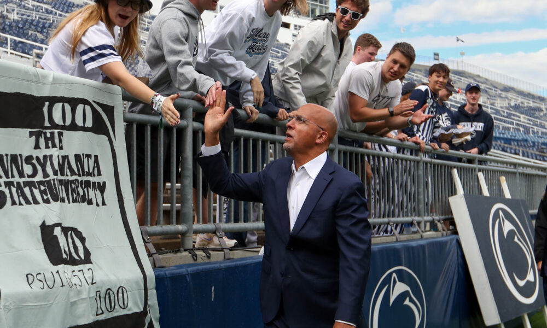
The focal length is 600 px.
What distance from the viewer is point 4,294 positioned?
86.5 inches

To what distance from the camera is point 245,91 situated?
173 inches

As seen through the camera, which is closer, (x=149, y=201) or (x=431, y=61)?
(x=149, y=201)

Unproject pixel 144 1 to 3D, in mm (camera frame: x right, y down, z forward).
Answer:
(-695, -872, 3201)

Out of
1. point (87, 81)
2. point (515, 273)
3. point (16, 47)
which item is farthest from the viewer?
point (16, 47)

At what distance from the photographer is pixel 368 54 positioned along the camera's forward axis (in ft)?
21.8

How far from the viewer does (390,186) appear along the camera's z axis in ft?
20.1

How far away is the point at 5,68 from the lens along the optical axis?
8.10 feet

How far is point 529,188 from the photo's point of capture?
10219 millimetres

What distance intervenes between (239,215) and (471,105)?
578cm

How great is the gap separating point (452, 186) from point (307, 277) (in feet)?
16.3

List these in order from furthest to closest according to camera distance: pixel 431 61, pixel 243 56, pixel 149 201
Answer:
pixel 431 61 → pixel 243 56 → pixel 149 201

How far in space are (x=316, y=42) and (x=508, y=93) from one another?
48051mm

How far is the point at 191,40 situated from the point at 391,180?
3.12 m

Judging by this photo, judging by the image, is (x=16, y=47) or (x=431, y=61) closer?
(x=16, y=47)

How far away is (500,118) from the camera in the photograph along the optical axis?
120 feet

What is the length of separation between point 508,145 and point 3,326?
27643 millimetres

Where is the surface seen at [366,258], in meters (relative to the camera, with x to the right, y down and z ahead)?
(0.46, 0.47, 2.96)

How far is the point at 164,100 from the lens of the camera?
2957 millimetres

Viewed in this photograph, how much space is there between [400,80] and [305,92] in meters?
1.57

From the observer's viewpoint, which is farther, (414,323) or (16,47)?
(16,47)

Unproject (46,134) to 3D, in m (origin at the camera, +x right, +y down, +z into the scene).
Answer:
(-0.99, -0.13, 2.61)

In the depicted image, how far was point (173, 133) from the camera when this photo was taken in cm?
357
